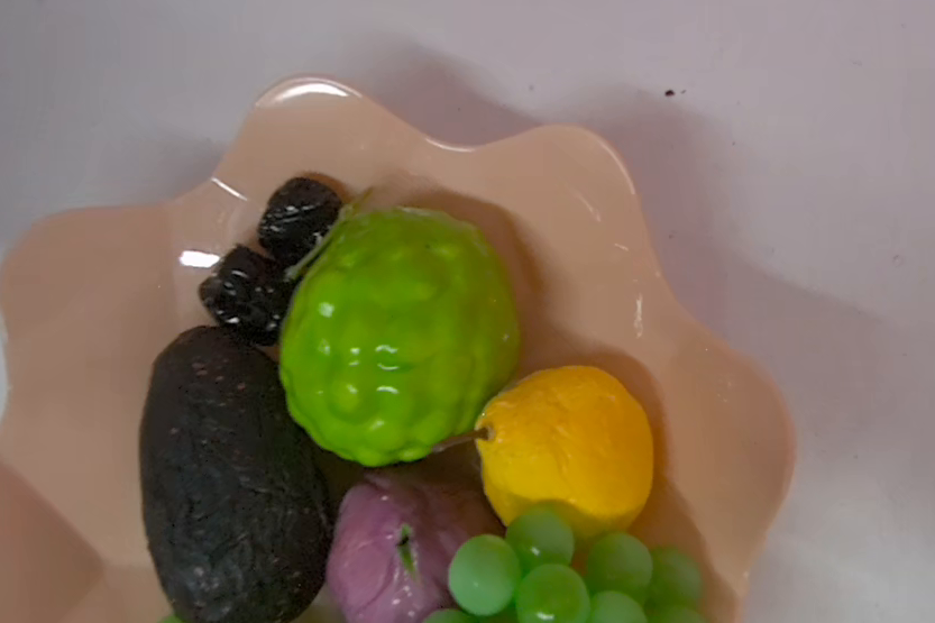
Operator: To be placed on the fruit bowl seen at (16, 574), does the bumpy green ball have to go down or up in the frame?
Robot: Down.
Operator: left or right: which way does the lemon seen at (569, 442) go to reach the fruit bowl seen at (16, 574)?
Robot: Left.
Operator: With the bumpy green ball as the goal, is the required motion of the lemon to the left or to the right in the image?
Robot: Left.
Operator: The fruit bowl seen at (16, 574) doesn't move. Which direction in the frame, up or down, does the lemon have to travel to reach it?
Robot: Down.
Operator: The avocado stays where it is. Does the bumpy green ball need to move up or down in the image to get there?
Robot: Down.
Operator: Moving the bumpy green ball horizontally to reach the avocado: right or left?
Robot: Left.
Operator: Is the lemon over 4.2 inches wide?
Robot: No.
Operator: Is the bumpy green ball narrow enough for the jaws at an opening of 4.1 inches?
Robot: Yes.
